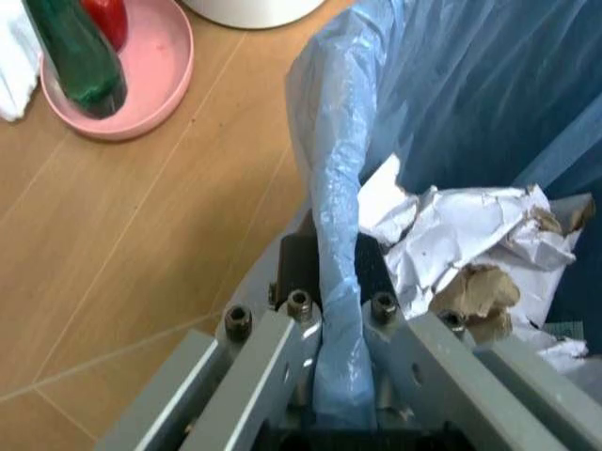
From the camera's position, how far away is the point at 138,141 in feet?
1.395

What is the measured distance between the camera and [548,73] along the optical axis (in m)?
0.176

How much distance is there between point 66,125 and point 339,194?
0.474 meters

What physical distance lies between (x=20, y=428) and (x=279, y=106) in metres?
0.422

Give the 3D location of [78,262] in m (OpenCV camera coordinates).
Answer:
(-0.271, 0.033, 0.371)

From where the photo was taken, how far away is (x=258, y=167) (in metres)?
0.429

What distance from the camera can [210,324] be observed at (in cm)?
37.3

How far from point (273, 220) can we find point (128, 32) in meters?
0.322

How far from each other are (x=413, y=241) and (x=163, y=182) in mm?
351

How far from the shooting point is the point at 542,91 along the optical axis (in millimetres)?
181

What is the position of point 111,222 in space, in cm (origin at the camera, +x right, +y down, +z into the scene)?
(-24.1, -0.5, 38.9)

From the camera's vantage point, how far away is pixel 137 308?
1.188 feet

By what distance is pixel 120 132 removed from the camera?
0.403 meters

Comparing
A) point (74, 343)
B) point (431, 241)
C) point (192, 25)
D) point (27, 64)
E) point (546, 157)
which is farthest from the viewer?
point (192, 25)

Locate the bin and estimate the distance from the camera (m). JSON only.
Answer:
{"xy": [470, 103], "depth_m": 0.199}

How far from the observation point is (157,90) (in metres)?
0.441

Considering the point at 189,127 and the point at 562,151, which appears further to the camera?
the point at 189,127

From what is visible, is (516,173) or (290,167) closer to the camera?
(516,173)
